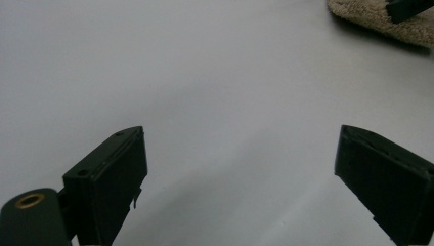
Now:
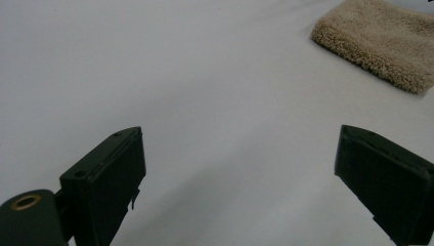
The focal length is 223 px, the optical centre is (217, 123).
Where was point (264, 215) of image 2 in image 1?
[301, 173]
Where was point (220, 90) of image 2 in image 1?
[248, 69]
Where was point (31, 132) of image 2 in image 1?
[81, 103]
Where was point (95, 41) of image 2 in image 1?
[127, 26]
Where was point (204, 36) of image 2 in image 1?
[227, 23]
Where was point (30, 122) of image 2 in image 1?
[78, 94]
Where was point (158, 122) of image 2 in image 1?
[195, 95]
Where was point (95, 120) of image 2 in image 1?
[138, 93]
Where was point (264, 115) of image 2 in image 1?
[291, 90]
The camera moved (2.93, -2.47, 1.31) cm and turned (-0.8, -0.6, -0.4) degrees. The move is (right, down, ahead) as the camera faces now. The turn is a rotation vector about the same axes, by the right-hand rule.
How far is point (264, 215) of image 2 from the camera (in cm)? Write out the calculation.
Match in image 1: (301, 173)
Lens distortion: small
Without the rotation = (301, 173) rotated by (0.8, 0.6, 0.4) degrees = (303, 171)
Shift in y = 171 - 215 = -44 px
Pixels from centre = 171 - 123 = 48 px
Depth = (focal length * move down - pixels from centre * move ahead) / shift = (223 * (-2.47) - 48 * 1.31) / (-44) = (-550.81 - 62.88) / (-44) = -613.69 / (-44) = 13.9 cm
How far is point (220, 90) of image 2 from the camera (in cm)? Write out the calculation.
Match in image 1: (248, 69)
Lens distortion: small
Without the rotation = (248, 69) rotated by (0.8, 0.6, 0.4) degrees = (251, 66)
Shift in x = 251 - 220 = 31 px
Pixels from centre = 251 - 217 = 34 px
Depth = (focal length * move right - pixels from centre * move ahead) / shift = (223 * 2.93 - 34 * 1.31) / 31 = (653.39 - 44.54) / 31 = 608.85 / 31 = 19.6 cm
